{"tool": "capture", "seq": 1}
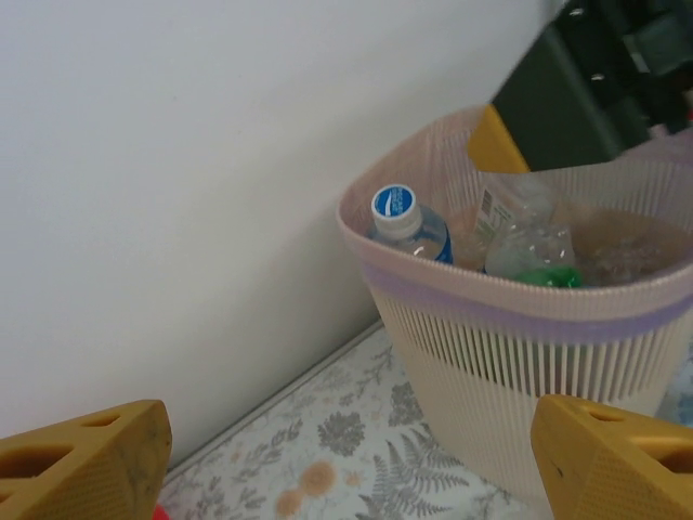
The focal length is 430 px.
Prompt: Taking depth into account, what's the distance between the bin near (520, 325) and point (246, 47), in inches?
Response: The distance of the bin near (520, 325) from point (246, 47) is about 15.0 inches.

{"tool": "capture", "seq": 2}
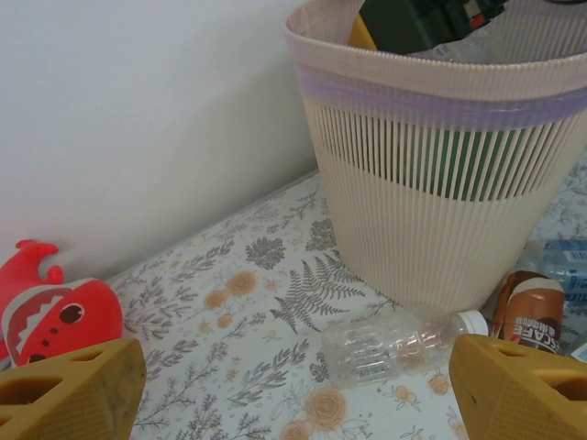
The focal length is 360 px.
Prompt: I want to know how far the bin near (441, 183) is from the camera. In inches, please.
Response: In camera coordinates, the bin near (441, 183) has a depth of 10.4 inches.

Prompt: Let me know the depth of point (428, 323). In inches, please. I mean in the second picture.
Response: From where the picture was taken, point (428, 323) is about 15.3 inches away.

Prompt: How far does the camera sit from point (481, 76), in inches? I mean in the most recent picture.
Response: The camera is separated from point (481, 76) by 7.5 inches.

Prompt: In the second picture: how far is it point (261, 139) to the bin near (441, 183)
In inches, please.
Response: The Euclidean distance from point (261, 139) to the bin near (441, 183) measures 15.2 inches.

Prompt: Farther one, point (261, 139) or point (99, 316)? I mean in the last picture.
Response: Of point (261, 139) and point (99, 316), the one sitting further away is point (261, 139).

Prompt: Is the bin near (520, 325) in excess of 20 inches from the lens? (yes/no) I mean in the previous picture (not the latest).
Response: No.

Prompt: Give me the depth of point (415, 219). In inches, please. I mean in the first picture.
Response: The camera is separated from point (415, 219) by 11.0 inches.

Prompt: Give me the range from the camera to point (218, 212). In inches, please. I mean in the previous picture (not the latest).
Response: Relative to the camera, point (218, 212) sits at a depth of 19.3 inches.

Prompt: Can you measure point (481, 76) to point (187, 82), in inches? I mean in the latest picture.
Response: The segment joining point (481, 76) and point (187, 82) has a length of 15.6 inches.

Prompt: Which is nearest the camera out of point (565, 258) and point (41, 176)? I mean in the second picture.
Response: The nearer to the camera, of point (565, 258) and point (41, 176), is point (565, 258).

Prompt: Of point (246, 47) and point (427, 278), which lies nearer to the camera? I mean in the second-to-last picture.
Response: Of the two, point (246, 47) and point (427, 278), the one nearest the camera is point (427, 278).

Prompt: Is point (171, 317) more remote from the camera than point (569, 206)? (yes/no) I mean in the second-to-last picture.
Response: Yes.

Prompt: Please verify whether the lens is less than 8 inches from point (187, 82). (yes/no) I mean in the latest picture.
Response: No.

